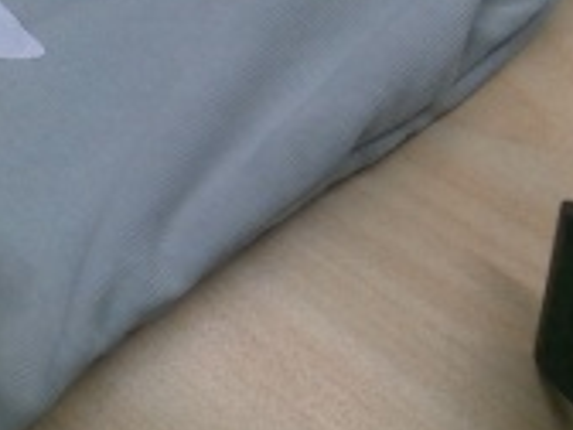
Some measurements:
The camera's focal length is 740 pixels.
> Measure point x=288, y=124 to point x=448, y=360, straight line.
A) 139 mm
B) 40 mm
C) 75 mm
B)
> Distance of point x=288, y=124 from the lens?
A) 26 mm
B) 69 mm
C) 43 mm
D) 112 mm
D)
> How far into the scene is point x=298, y=52, counting from the camera?
A) 416 mm
B) 67 mm
C) 227 mm
D) 123 mm
D)
> I'm wondering how far point x=104, y=182 is from point x=59, y=400.
A) 15 mm
B) 33 mm
C) 22 mm
D) 10 mm
B)
> What's the depth to point x=59, y=400?
A) 95 mm
B) 148 mm
C) 229 mm
A)
> So how far away from us is point x=448, y=360 in this picture?
A) 48 mm
B) 230 mm
C) 22 mm
D) 106 mm
D)
